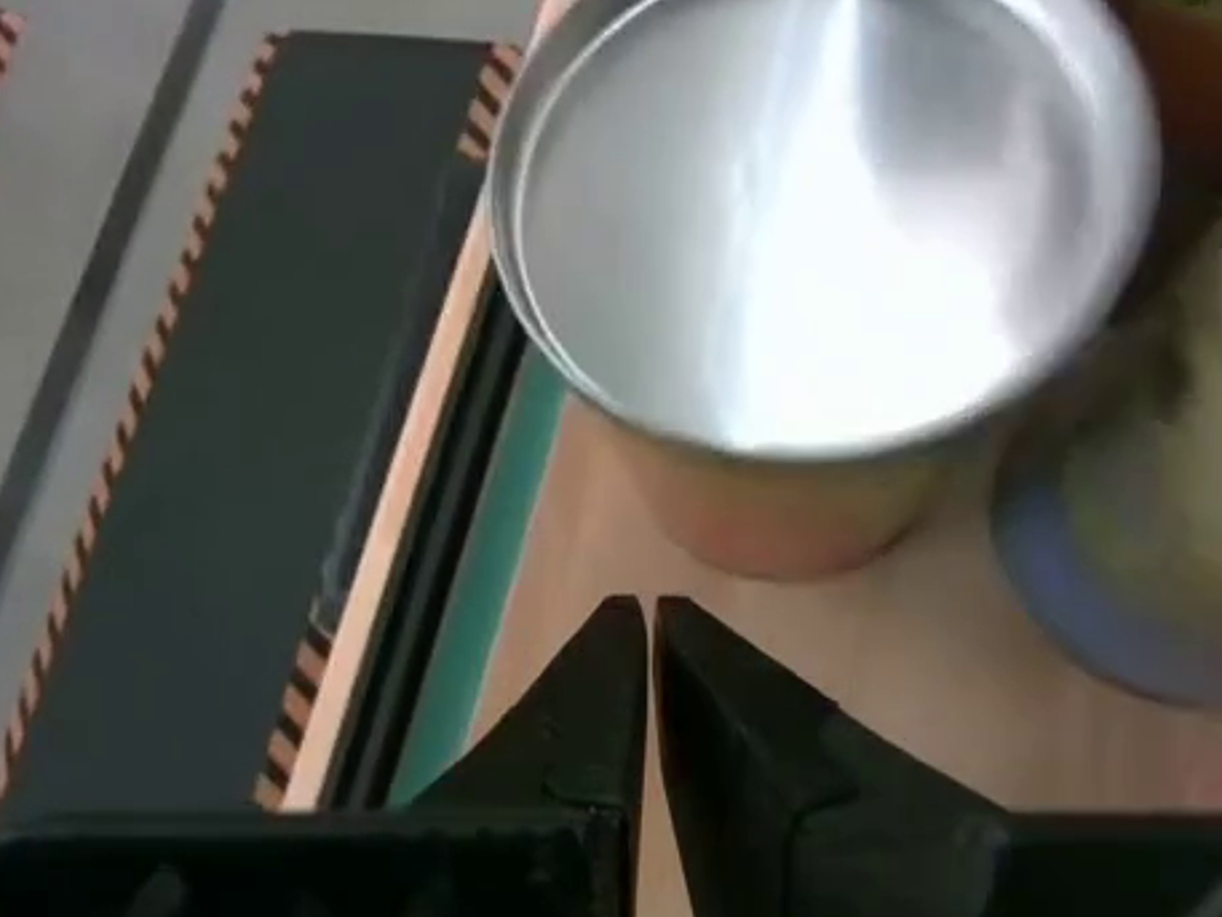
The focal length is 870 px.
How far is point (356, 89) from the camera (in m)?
1.43
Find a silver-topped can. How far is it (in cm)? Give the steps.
Location: (824, 180)
Edge pixels: (506, 284), (1119, 284)
Apparent size = 1119 - 506 = 613 px
Physical size ≈ 7.5 cm
Distance = focal length × physical size / apparent size = 870 × 7.5 / 613 = 10.6 cm
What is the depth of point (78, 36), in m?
1.64
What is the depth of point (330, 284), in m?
1.35
